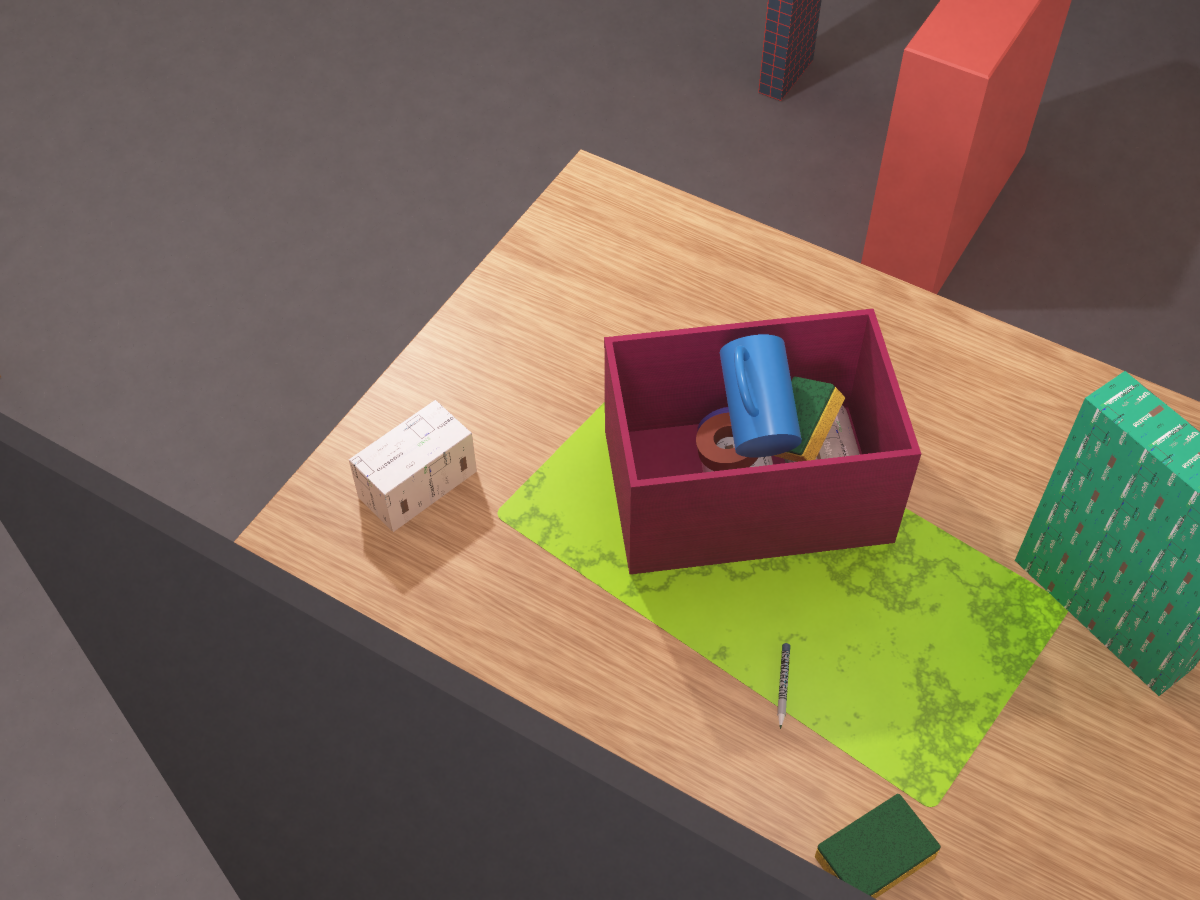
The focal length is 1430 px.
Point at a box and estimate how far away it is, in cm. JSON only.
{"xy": [1126, 531], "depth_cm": 139.4}
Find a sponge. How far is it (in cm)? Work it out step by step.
Pixel: (879, 848)
Endpoints: (856, 820), (898, 882)
Span in pixels = √((898 − 856)² + (882 − 820)²) = 75 px
Real span ≈ 6.8 cm
Depth = focal length × real span / span in pixels = 1430 × 6.8 / 75 = 129.7 cm
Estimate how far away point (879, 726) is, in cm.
146.7
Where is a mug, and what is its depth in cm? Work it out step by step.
Pixel: (760, 396)
Endpoints: (750, 336), (770, 455)
Span in pixels = √((770 − 750)² + (455 − 336)²) = 121 px
Real span ≈ 12.7 cm
Depth = focal length × real span / span in pixels = 1430 × 12.7 / 121 = 150.1 cm
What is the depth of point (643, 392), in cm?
163.0
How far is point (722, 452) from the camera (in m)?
1.549
